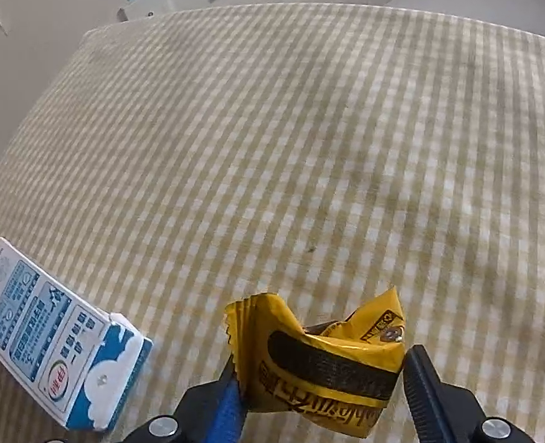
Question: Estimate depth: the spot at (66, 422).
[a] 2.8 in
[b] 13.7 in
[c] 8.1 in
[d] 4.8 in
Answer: d

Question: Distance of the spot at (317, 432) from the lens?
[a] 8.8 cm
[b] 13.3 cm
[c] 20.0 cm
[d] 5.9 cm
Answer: b

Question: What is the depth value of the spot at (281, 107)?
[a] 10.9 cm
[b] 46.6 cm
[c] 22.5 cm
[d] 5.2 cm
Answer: c

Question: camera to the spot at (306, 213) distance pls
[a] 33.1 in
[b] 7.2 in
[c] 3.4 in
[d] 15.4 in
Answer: b

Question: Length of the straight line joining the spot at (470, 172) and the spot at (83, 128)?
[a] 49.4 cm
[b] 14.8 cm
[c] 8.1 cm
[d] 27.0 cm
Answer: d

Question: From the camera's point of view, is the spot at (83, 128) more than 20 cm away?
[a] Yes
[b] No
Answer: a

